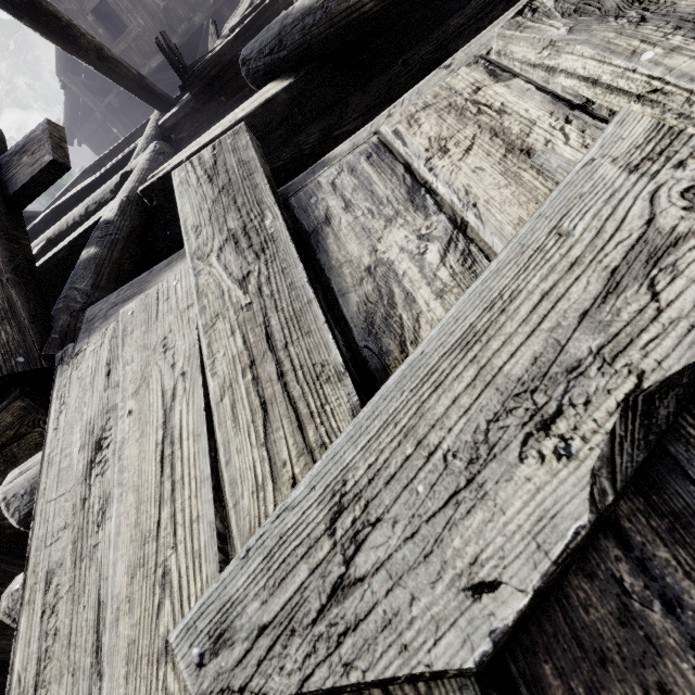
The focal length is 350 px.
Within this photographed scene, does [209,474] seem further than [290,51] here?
No

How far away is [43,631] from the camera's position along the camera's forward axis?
3.80 feet

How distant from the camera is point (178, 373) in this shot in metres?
1.35

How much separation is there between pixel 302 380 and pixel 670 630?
0.89m

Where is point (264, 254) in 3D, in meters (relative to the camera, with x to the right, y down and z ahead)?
(-0.32, -0.36, 1.33)

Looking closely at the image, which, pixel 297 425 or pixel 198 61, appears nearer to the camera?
pixel 297 425

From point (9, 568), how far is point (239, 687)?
372 centimetres

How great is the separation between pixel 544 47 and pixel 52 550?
2.47m

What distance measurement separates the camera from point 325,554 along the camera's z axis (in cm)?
77

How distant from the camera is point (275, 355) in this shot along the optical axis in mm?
1104

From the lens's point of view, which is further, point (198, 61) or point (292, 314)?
point (198, 61)

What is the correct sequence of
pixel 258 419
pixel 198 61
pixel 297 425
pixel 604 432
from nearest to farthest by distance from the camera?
1. pixel 604 432
2. pixel 297 425
3. pixel 258 419
4. pixel 198 61

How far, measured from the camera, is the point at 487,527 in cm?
64

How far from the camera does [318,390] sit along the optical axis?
0.99m

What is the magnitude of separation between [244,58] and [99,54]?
13.4 ft

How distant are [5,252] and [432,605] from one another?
2871mm

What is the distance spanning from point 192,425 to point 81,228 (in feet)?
12.7

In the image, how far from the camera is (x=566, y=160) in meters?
1.03

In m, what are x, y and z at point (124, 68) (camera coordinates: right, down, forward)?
(-4.00, -4.99, 6.22)

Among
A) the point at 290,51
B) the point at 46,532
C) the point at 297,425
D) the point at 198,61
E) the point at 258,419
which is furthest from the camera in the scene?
the point at 198,61

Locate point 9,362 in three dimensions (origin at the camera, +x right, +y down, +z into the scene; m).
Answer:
(-1.80, 0.08, 1.85)

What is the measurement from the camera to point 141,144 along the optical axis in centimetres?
589

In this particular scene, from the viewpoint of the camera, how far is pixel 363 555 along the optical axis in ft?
2.41
